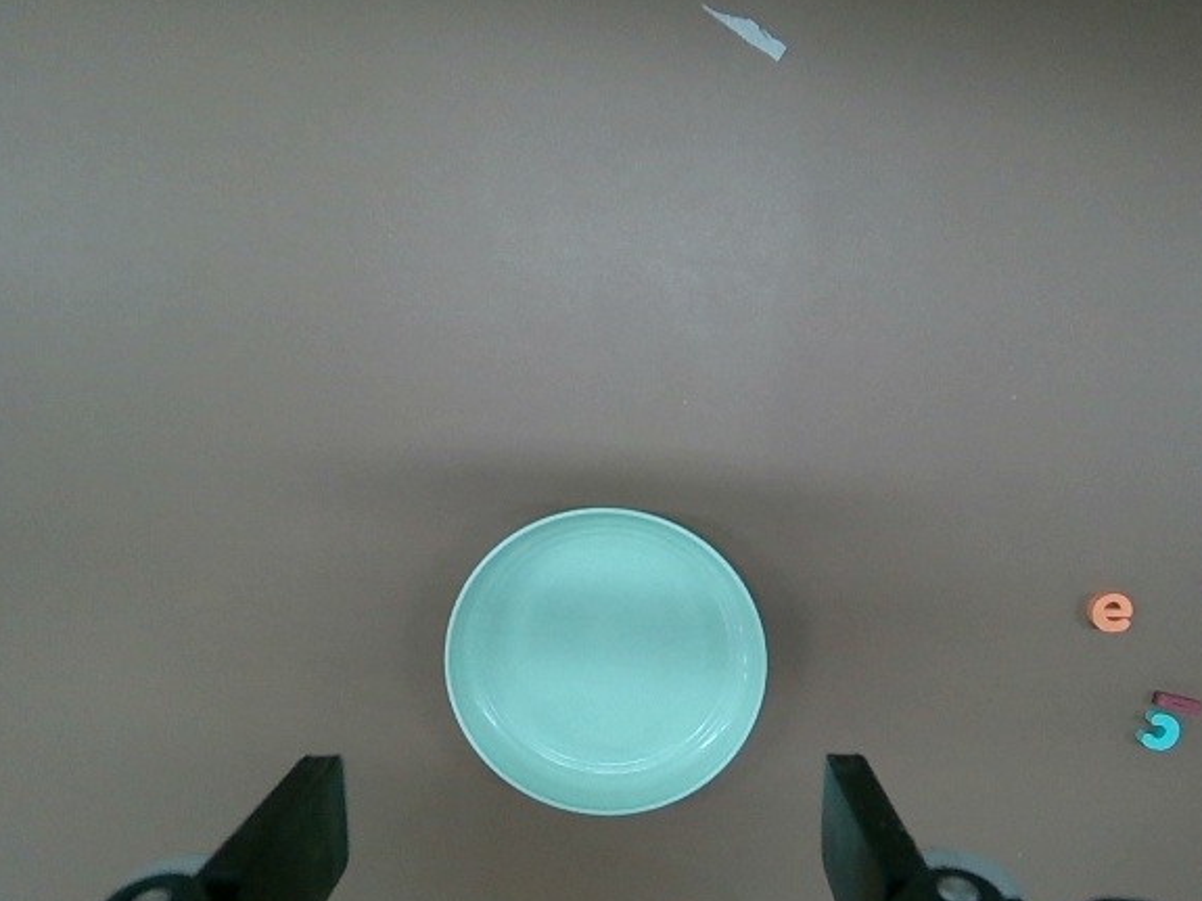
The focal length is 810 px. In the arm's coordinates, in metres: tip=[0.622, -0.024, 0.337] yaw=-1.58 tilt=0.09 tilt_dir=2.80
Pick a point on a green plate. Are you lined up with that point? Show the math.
Green plate: at (605, 644)
Where the gripper would land: (636, 473)
Error right in the picture ≈ -0.022 m
Error up in the picture ≈ -0.109 m
Picture right, in the arm's axes = (cos(yaw), sin(yaw)) = (cos(-1.58), sin(-1.58)) = (-0.009, -1.000)
Picture up, in the arm's axes = (-sin(yaw), cos(yaw)) = (1.000, -0.009)
Move = error right · picture right + error up · picture up = -0.022 · (-0.009, -1.000) + (-0.109) · (1.000, -0.009) = (-0.109, 0.023) m
Goal = tip + move = (0.622, -0.024) + (-0.109, 0.023) = (0.513, -0.001) m
Distance to move = √((-0.109)² + 0.023²) = 0.111 m
Lined up (within 0.02 m)? 0.111 ≥ 0.02, so no
